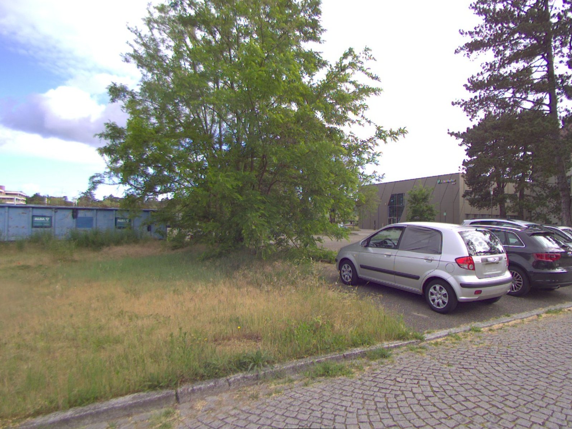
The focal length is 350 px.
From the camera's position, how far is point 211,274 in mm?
8247

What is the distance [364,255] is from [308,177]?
8.14ft

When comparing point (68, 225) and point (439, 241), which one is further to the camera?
point (68, 225)

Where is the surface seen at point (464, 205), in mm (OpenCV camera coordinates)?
(31629, -1477, 60725)

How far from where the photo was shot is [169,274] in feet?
27.3

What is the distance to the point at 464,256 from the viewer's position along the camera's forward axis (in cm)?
568

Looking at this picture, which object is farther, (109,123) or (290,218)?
(109,123)

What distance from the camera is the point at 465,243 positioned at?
6916 millimetres

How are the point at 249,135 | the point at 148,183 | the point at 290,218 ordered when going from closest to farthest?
the point at 249,135 → the point at 290,218 → the point at 148,183

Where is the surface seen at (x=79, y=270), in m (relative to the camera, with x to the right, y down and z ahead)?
(-5.01, 1.32, 8.89)

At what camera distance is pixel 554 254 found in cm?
697

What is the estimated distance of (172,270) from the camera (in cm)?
863

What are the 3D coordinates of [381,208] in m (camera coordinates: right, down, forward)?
(21.19, -1.21, 76.27)

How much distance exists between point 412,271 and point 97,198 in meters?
14.9

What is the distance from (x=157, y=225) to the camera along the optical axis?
48.9 ft

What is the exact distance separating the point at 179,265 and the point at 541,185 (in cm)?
5479

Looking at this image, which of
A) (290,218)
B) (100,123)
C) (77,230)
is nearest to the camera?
(290,218)

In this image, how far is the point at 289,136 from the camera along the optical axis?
9.13 meters

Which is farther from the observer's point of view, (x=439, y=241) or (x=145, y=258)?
(x=145, y=258)

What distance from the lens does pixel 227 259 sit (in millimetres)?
9277

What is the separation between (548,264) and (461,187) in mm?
59237

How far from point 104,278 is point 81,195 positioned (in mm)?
10738

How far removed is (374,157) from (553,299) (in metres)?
6.79
